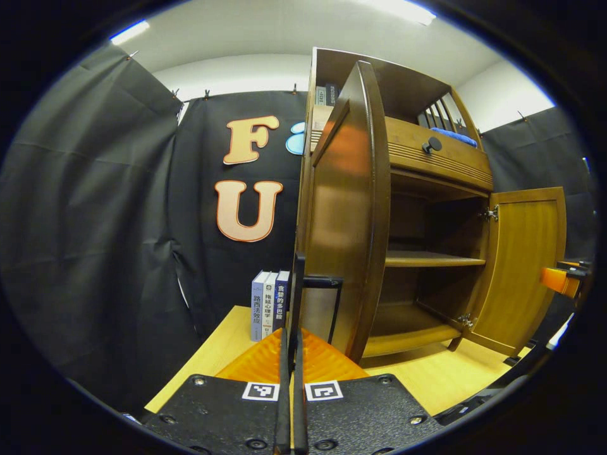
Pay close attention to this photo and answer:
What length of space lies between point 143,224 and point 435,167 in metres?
1.055

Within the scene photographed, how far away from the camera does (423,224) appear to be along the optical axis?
0.759m

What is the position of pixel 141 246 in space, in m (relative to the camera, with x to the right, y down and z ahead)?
(-0.686, 0.091, 0.657)

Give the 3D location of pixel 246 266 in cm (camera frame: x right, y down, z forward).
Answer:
(-27.7, 21.8, 95.1)

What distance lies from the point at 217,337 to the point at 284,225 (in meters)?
0.617

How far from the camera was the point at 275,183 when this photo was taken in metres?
0.930

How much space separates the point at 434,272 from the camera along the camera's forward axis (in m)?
0.695

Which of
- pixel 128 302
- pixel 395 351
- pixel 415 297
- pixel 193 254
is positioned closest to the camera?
pixel 395 351

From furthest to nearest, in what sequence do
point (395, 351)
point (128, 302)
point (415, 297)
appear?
1. point (415, 297)
2. point (128, 302)
3. point (395, 351)

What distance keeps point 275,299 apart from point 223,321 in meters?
0.315

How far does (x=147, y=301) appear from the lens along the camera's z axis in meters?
0.634

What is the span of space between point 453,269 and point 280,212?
79.4 cm

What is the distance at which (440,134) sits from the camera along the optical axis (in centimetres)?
39.9

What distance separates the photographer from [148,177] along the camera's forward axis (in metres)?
0.704

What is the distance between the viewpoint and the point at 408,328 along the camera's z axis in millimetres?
542

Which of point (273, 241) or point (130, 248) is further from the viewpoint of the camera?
point (273, 241)

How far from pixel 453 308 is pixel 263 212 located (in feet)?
3.044

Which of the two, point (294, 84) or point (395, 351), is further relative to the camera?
point (294, 84)

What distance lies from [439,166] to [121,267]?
1100 mm

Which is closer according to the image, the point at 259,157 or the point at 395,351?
the point at 395,351

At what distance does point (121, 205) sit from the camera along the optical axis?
55.1 centimetres

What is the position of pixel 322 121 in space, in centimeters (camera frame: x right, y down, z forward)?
(4.3, -25.6, 37.7)

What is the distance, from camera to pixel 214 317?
961 millimetres
